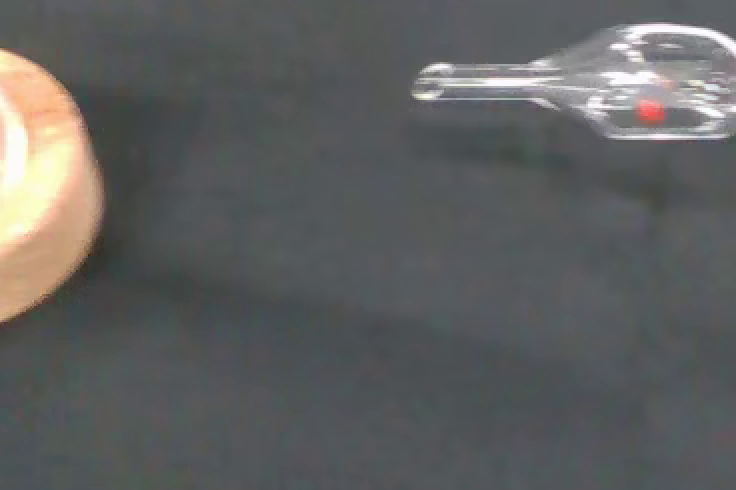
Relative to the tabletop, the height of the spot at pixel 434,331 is 0 mm.
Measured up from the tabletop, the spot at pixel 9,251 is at 28 mm.
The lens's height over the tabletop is 304 mm.
